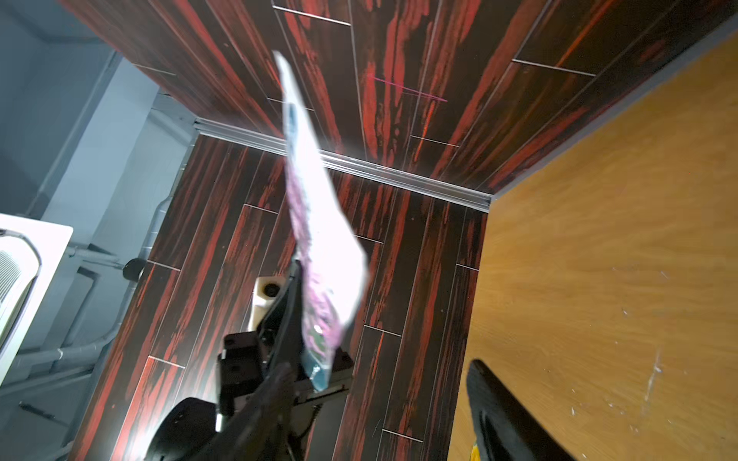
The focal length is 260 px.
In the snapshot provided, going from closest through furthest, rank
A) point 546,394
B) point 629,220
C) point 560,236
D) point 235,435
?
point 235,435 < point 629,220 < point 546,394 < point 560,236

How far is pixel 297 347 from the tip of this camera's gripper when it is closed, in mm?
100

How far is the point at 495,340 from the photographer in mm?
521

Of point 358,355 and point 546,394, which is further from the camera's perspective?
point 358,355

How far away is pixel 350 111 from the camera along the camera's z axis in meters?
0.541

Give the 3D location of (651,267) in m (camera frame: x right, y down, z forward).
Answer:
(0.273, 0.036, 0.253)

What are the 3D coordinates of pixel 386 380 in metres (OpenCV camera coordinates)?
(0.037, 0.392, 0.712)

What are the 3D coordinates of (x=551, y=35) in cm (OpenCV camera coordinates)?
(20.9, -21.2, 30.4)

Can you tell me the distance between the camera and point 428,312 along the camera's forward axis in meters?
0.742

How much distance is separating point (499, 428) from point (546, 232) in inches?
17.98

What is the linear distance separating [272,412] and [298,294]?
0.103 meters

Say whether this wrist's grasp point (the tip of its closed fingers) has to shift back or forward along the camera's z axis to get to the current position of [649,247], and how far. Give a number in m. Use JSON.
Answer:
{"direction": "forward", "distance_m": 0.164}

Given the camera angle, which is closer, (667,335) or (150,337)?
(667,335)

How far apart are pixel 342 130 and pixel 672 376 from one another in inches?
24.46

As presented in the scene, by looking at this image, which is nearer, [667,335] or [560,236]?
[667,335]

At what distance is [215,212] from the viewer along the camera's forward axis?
0.800 metres

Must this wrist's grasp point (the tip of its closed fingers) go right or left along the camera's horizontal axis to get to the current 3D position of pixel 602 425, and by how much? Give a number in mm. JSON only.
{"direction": "right", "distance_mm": 235}

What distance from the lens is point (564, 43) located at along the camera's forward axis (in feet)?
1.009

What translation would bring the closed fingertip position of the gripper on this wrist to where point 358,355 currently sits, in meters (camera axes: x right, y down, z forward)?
(-0.041, 0.281, 0.628)

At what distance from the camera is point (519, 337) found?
443 millimetres

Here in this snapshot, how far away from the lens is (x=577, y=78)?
34.7 cm

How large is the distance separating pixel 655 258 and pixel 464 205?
0.551 m

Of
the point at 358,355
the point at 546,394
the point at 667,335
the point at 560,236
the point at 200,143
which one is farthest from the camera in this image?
the point at 200,143

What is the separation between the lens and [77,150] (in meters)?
1.750

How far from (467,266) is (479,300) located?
0.140 metres

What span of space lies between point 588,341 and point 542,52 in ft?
1.097

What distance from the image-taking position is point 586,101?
0.378 metres
